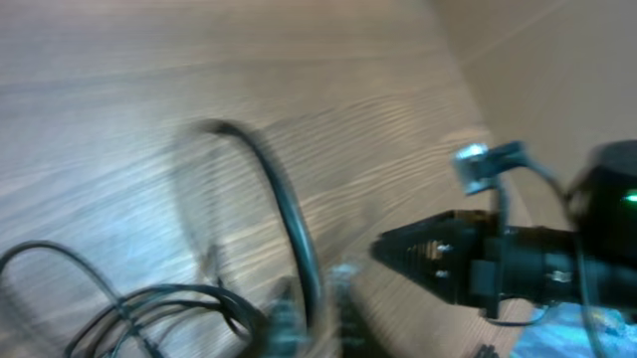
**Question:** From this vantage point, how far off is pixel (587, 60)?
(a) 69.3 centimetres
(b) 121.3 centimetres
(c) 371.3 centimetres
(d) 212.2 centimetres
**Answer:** a

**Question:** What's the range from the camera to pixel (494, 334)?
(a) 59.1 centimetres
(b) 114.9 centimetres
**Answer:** a

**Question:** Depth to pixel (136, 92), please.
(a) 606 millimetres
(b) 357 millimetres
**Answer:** b

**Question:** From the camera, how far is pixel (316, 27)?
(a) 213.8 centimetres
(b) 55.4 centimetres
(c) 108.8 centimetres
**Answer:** b

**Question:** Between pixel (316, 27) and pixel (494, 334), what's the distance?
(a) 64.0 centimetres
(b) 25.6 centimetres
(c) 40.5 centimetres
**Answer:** a

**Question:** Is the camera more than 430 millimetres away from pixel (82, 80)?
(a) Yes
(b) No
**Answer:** b

